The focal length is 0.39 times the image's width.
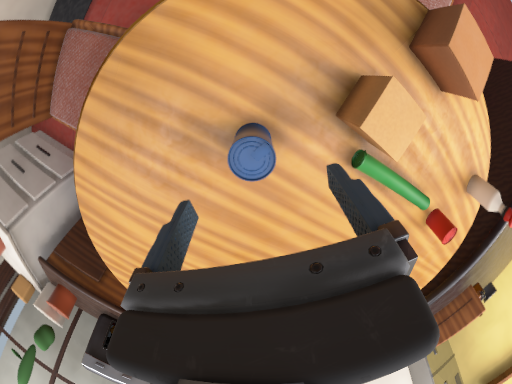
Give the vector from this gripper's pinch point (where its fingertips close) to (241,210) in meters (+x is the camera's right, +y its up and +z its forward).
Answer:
(-0.031, -0.036, 0.244)

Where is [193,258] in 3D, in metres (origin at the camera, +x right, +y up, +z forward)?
(-0.162, -0.173, 0.480)

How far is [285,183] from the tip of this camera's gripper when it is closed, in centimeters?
22.0

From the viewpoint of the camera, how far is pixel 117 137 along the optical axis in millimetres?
313

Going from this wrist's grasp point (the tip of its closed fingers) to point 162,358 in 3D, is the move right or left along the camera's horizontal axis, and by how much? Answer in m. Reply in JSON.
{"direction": "left", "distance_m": 0.030}

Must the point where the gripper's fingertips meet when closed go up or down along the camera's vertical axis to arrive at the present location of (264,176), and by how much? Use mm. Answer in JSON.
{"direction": "up", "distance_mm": 21}

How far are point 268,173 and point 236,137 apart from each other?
67mm

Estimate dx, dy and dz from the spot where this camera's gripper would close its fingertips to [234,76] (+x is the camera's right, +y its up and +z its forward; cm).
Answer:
(-3.5, 17.9, 11.6)

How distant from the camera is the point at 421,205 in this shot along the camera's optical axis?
13.97 inches

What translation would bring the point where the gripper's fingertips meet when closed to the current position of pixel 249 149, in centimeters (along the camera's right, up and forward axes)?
(-1.0, 5.4, 9.0)

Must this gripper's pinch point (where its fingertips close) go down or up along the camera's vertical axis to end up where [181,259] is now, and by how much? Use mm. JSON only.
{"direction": "down", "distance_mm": 44}

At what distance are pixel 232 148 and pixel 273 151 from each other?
0.168 ft

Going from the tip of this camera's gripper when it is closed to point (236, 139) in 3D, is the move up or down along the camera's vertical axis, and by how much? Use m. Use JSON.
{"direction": "up", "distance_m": 0.069}

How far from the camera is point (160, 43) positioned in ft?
0.764

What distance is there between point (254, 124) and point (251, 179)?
0.095m

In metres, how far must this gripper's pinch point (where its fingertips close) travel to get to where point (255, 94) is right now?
0.201

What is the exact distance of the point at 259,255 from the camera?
0.469 m

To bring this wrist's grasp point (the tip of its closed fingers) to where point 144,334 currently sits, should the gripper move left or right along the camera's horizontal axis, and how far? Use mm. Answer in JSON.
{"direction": "left", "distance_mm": 40}

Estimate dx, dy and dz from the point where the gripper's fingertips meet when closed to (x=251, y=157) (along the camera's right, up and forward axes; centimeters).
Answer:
(-0.7, 4.5, 9.5)

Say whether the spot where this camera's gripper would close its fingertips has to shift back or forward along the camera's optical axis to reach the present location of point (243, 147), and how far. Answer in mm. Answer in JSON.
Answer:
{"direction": "forward", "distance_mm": 89}
